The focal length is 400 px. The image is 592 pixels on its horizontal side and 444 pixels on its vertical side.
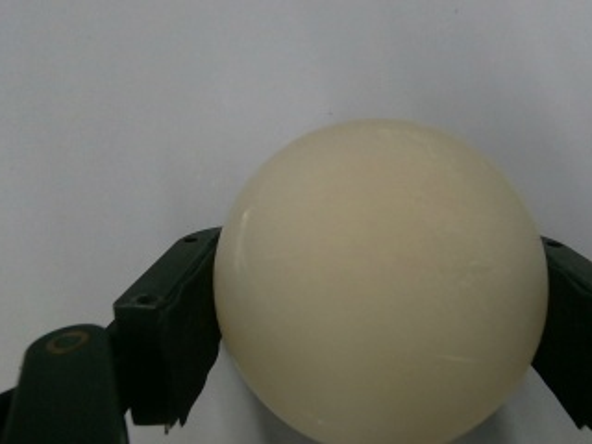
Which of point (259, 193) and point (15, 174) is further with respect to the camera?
point (15, 174)

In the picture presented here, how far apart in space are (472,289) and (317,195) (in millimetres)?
32

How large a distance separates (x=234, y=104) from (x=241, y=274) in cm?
6.2

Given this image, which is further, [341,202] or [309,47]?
[309,47]

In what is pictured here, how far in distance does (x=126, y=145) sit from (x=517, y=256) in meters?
0.104

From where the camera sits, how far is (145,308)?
6.5 centimetres

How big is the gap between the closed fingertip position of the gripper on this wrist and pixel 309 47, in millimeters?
60

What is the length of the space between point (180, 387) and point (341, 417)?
2.8 cm

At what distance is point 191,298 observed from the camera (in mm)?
75

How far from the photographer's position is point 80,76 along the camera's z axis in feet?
0.399

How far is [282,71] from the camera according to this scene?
11.8 cm

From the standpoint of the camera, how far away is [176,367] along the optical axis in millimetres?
69

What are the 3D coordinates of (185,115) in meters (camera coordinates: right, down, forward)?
(-0.031, -0.031, 0.118)

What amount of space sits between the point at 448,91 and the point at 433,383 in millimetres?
84

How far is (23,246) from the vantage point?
0.114 m

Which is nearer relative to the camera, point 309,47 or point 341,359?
point 341,359

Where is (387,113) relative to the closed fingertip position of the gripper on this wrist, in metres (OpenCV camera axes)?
(0.009, -0.038, 0.003)

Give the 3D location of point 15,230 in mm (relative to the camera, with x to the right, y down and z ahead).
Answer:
(-76, 2, 115)

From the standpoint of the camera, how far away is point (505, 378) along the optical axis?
0.220 feet

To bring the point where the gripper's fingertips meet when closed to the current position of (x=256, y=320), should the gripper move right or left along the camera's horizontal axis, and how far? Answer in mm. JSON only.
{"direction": "left", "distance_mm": 24}

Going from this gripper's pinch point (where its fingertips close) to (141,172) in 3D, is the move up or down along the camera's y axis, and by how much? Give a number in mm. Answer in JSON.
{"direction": "up", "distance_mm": 20}

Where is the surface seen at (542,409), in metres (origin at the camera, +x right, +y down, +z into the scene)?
(0.064, 0.048, 0.099)

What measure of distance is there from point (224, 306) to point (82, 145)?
7.3cm

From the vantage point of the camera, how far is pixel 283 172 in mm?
78

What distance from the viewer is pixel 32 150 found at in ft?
0.389
